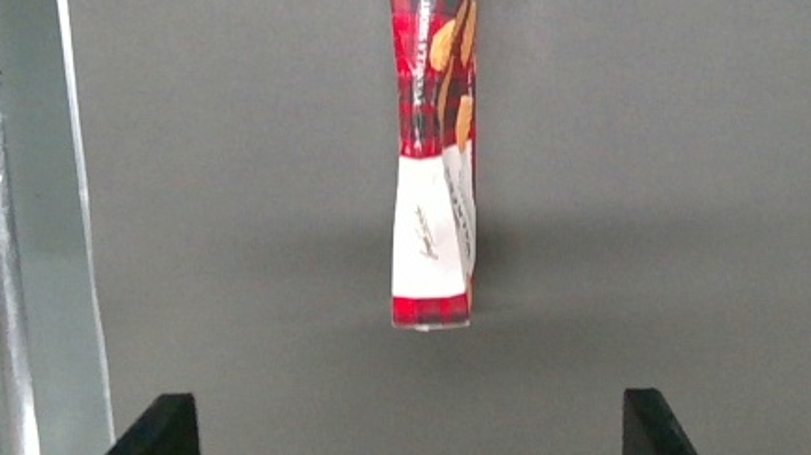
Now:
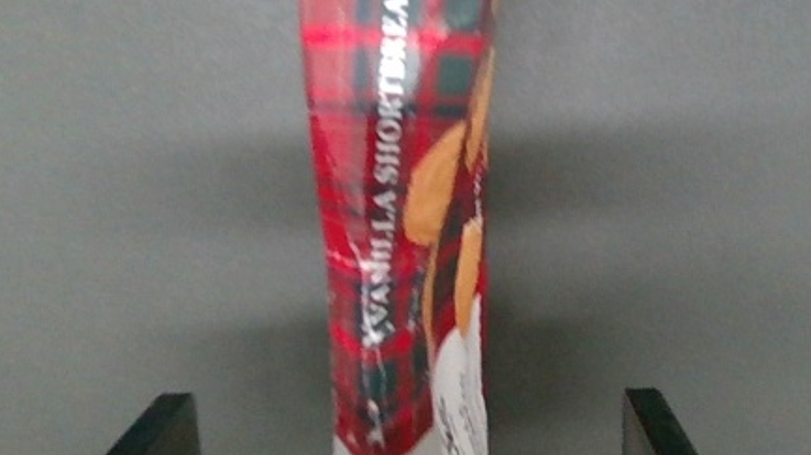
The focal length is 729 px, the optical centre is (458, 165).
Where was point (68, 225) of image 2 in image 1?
[249, 105]
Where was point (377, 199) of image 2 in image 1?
[419, 47]
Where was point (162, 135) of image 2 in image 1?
[301, 56]
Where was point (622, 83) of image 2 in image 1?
[550, 27]
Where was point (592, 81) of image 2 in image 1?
[533, 26]
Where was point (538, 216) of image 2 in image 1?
[504, 101]
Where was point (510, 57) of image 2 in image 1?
[488, 13]
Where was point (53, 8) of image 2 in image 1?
out of view
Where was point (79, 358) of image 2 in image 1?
[251, 181]
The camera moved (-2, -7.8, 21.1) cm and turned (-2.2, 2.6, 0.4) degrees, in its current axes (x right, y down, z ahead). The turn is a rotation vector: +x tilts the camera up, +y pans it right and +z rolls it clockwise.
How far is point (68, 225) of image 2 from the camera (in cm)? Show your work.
In image 1: (249, 105)
Lens distortion: small
With the camera's turn undone = (249, 105) rotated by (2.2, -2.6, -0.4) degrees = (211, 77)
Disparity in y = 77 − 225 = -148 px
Pixels from centre = 77 − 165 = -88 px
Depth = (focal length × move down − pixels from centre × move ahead) / disparity = (729 × (-7.8) − (-88) × 21.1) / (-148) = (-5686.2 − (-1856.8)) / (-148) = -3829.4 / (-148) = 25.9 cm
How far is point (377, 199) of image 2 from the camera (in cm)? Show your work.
In image 1: (419, 47)
Lens distortion: small
With the camera's turn undone = (419, 47) rotated by (2.2, -2.6, -0.4) degrees = (384, 18)
Disparity in y = 18 − 199 = -181 px
Pixels from centre = 18 − 165 = -147 px
Depth = (focal length × move down − pixels from centre × move ahead) / disparity = (729 × (-7.8) − (-147) × 21.1) / (-181) = (-5686.2 − (-3101.7)) / (-181) = -2584.5 / (-181) = 14.3 cm
